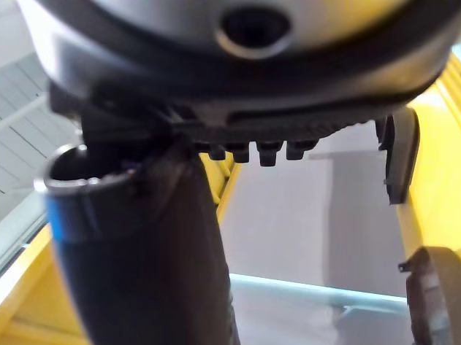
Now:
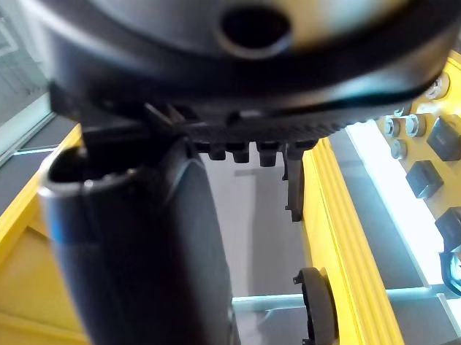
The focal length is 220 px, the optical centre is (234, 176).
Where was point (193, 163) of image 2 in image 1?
on the gripper
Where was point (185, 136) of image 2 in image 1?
on the gripper
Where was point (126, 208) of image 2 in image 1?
on the gripper
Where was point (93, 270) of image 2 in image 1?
on the gripper
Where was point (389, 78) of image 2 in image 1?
moved
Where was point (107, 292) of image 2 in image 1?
on the gripper
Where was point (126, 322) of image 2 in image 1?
on the gripper
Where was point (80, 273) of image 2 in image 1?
on the gripper
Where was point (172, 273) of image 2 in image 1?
on the gripper
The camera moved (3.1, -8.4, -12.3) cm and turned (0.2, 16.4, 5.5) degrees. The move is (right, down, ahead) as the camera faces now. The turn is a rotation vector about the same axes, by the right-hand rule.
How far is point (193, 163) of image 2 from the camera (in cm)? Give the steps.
Same point in image 1: it moves with the camera, so can't triangulate
Depth ~ 5.8 cm
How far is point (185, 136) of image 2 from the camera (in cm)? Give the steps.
Same point in image 1: it moves with the camera, so can't triangulate
Depth ~ 5.9 cm
